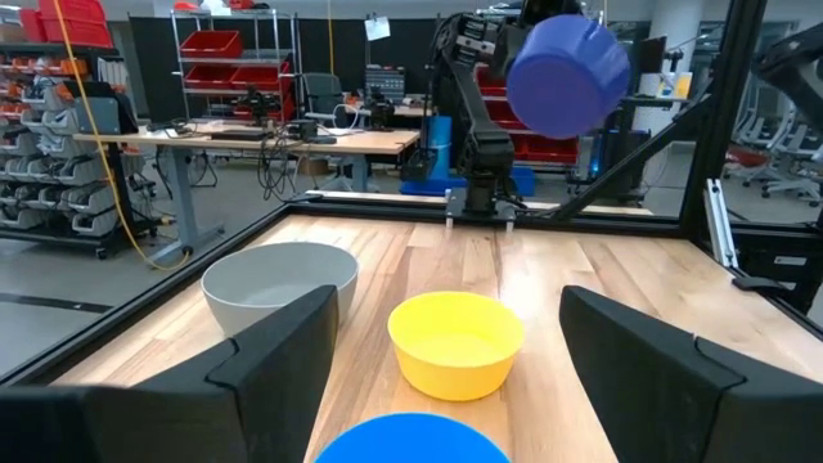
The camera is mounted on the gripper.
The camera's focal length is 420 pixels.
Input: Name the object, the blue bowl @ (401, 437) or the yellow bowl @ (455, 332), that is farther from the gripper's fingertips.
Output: The yellow bowl
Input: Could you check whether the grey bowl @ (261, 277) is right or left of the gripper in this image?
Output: Left
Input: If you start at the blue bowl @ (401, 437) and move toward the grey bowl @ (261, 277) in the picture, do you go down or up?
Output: Up
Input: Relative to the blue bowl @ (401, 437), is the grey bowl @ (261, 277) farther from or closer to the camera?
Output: Farther
